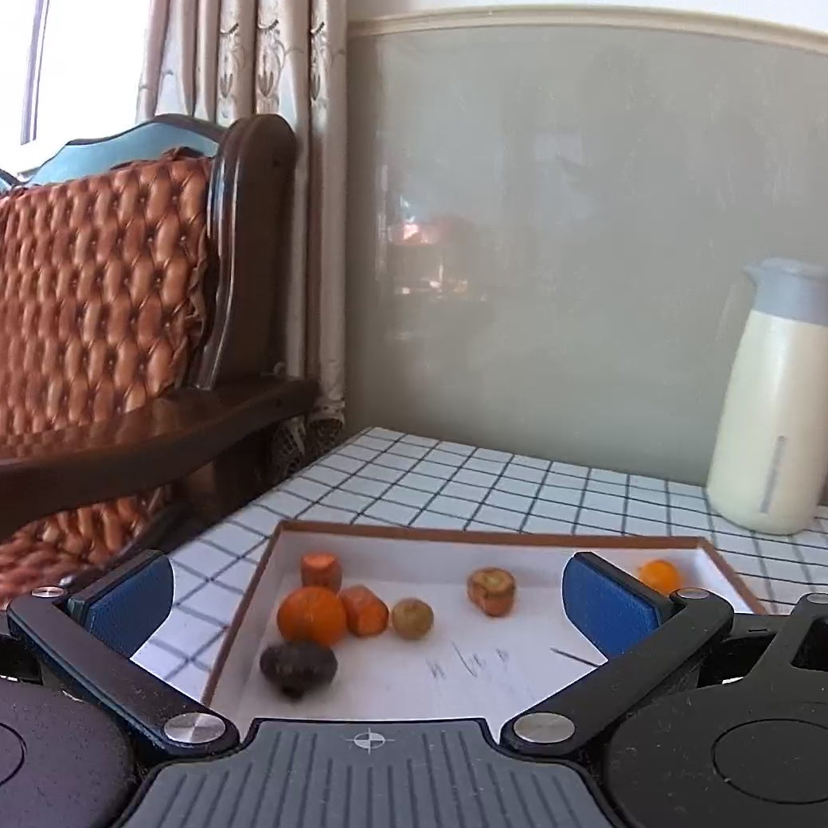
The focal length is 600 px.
When you look at this photo, can you tell me which of the two, the small brownish fruit located at x=412, y=618 or the dark purple fruit located at x=297, y=668, is positioned farther away from the camera that took it? Answer in a sentence.
Answer:
The small brownish fruit is further away.
For a 1 centimeter opening, is the carrot stub narrow enough?
Answer:
no
Could you estimate how far the carrot stub is from the camera? Roughly is fine. Tell me briefly.
Answer:
39 centimeters, roughly.
Calculate the distance from the dark purple fruit located at x=297, y=668 to the carrot stub located at x=490, y=590. Roughly is fine. Tell me briefly.
Answer:
~15 centimeters
What's the depth of the grey lid in this frame? Roughly is fine. Answer in a sentence.
Answer:
I'd estimate 46 centimeters.
